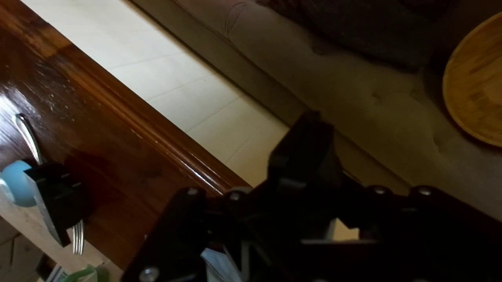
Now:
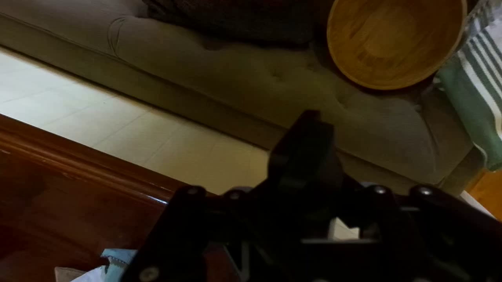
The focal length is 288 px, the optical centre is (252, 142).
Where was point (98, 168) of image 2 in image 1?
[209, 173]
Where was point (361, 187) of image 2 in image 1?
on the gripper
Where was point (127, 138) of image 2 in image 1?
[220, 123]
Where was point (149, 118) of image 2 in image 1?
[240, 104]
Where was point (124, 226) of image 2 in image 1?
hidden
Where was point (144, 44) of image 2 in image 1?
[258, 34]
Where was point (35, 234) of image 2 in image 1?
[140, 204]
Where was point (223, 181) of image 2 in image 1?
hidden
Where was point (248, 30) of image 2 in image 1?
[364, 43]
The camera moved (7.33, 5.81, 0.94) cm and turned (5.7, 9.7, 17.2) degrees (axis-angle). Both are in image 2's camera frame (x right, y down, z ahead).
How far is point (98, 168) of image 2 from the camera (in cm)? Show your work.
Match in image 1: (209, 173)
Lens distortion: small
With the camera's turn undone = (209, 173) rotated by (-5.7, -9.7, -17.2) degrees = (173, 223)
Disparity in x = 173 - 98 = 75 px
Pixels from centre = 173 - 252 = -79 px
Depth = (focal length * move right - pixels from centre * move ahead) / disparity = (288 * 7.33 - (-79) * 0.94) / 75 = (2111.04 - (-74.26)) / 75 = 2185.3 / 75 = 29.1 cm
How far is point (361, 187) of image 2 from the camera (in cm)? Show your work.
Match in image 1: it moves with the camera, so can't triangulate
Depth by eye: about 13.6 cm
